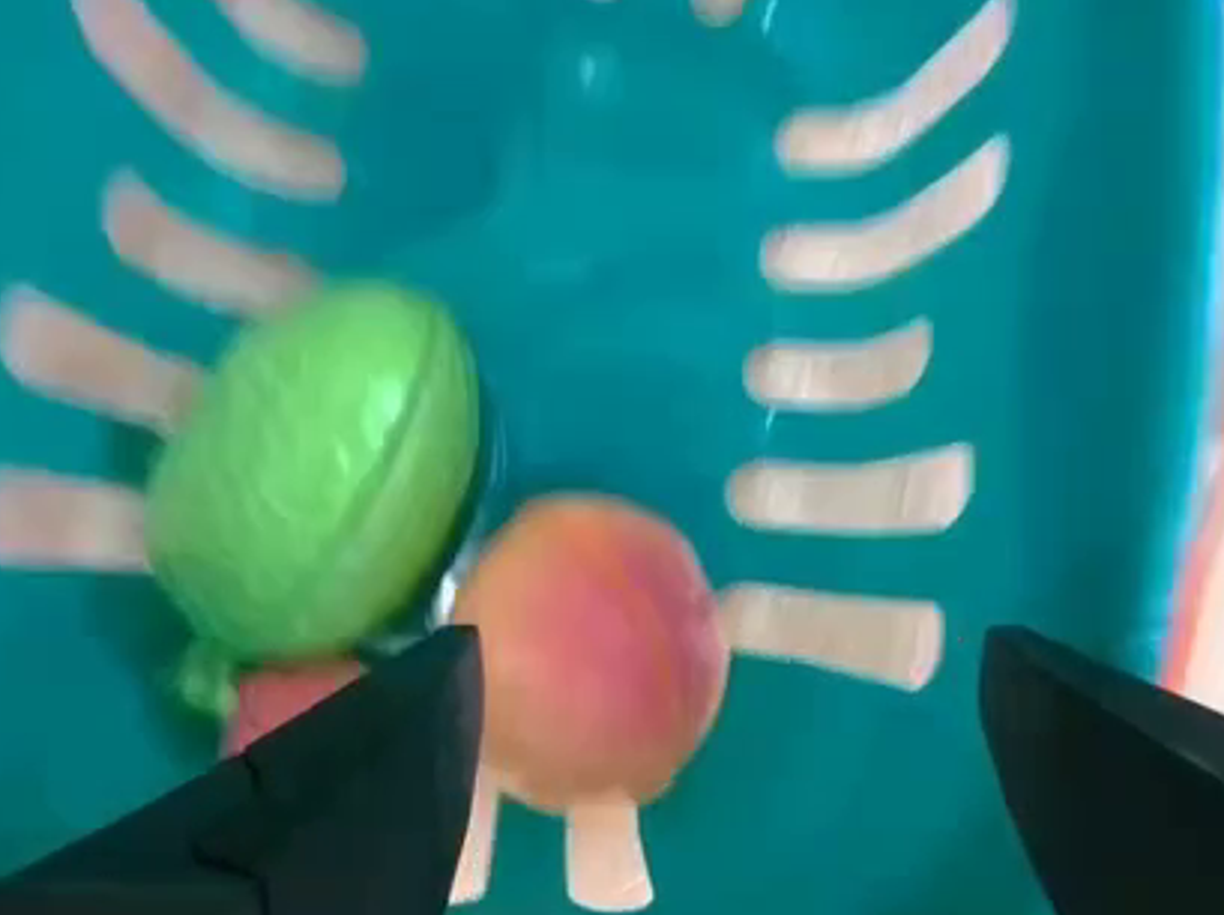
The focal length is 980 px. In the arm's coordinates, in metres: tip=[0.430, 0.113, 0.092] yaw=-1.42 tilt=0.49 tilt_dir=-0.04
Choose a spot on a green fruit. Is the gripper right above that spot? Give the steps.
Green fruit: at (321, 450)
Going straight down, the gripper lands at: (692, 652)
Offset right in the picture ≈ -0.061 m
Offset up in the picture ≈ 0.033 m
Picture right, in the arm's axes = (cos(yaw), sin(yaw)) = (cos(-1.42), sin(-1.42)) = (0.150, -0.989)
Picture up, in the arm's axes = (-sin(yaw), cos(yaw)) = (0.989, 0.150)
Move = offset right * picture right + offset up * picture up = -0.061 * (0.150, -0.989) + 0.033 * (0.989, 0.150) = (0.023, 0.065) m
Goal = tip + move = (0.430, 0.113) + (0.023, 0.065) = (0.453, 0.178) m
Length of the move = sqrt(0.023^2 + 0.065^2) = 0.069 m
Lined up (within 0.02 m)? 0.069 >= 0.02, so no
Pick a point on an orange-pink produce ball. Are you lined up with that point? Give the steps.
Orange-pink produce ball: at (588, 599)
Going straight down, the gripper lands at: (692, 652)
Offset right in the picture ≈ -0.019 m
Offset up in the picture ≈ 0.009 m
Picture right, in the arm's axes = (cos(yaw), sin(yaw)) = (cos(-1.42), sin(-1.42)) = (0.150, -0.989)
Picture up, in the arm's axes = (-sin(yaw), cos(yaw)) = (0.989, 0.150)
Move = offset right * picture right + offset up * picture up = -0.019 * (0.150, -0.989) + 0.009 * (0.989, 0.150) = (0.006, 0.020) m
Goal = tip + move = (0.430, 0.113) + (0.006, 0.020) = (0.436, 0.133) m
Length of the move = sqrt(0.006^2 + 0.020^2) = 0.021 m
Lined up (within 0.02 m)? 0.021 >= 0.02, so no
